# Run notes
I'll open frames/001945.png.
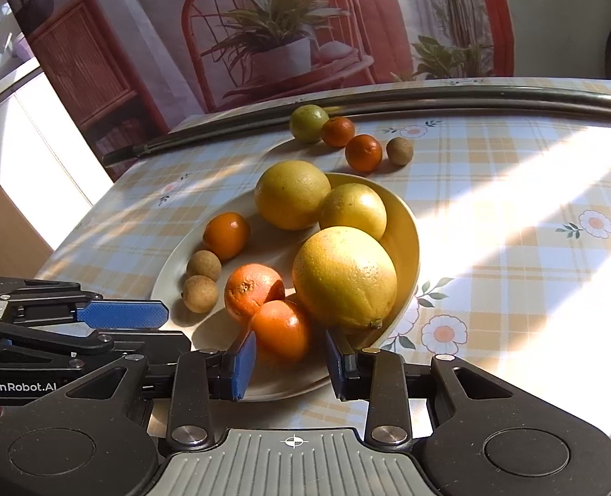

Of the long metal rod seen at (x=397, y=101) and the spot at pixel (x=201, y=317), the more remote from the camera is the long metal rod seen at (x=397, y=101).
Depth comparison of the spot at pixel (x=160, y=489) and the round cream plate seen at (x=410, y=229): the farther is the round cream plate seen at (x=410, y=229).
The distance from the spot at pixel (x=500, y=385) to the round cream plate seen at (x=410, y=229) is 15.0 centimeters.
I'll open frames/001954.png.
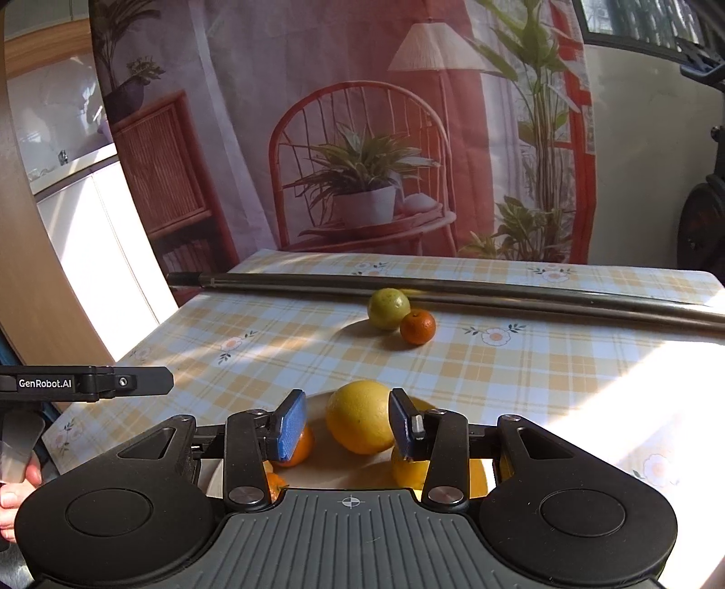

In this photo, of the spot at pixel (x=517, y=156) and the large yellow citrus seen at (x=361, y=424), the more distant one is the spot at pixel (x=517, y=156).
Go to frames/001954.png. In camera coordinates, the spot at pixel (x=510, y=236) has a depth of 82.5 centimeters.
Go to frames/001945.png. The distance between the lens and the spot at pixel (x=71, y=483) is 3.4 centimeters.
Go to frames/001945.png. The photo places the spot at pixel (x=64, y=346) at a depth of 11.8 centimeters.
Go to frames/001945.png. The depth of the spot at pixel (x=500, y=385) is 6.7 centimeters.
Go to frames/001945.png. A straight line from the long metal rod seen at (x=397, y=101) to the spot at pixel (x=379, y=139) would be 6.9 centimeters long.
